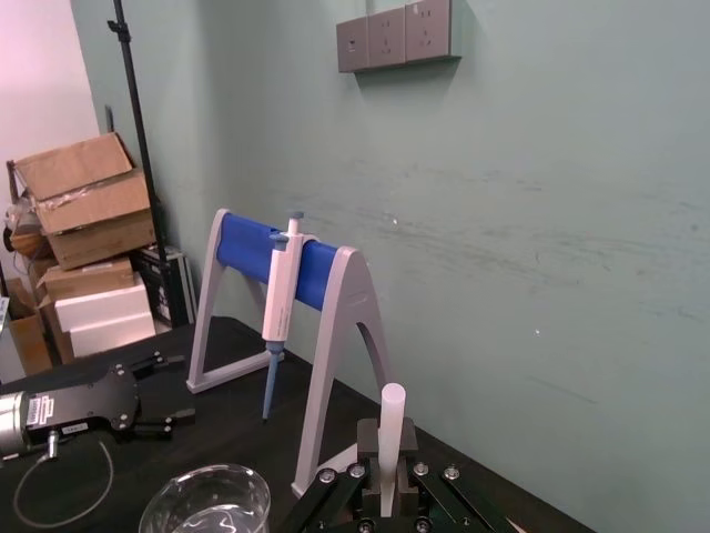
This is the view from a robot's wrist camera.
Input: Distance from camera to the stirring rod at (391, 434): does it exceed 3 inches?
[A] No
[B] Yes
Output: B
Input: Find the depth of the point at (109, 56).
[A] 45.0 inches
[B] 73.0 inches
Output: B
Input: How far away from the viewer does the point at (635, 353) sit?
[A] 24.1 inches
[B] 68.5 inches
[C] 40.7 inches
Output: A
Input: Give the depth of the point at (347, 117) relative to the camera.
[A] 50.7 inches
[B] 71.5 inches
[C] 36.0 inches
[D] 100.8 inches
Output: C
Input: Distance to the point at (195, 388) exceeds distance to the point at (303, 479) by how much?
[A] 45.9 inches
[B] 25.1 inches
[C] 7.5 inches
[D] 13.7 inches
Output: C
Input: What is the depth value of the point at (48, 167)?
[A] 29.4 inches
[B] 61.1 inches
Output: B
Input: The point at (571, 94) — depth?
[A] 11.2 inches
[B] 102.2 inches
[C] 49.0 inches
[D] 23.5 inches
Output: D
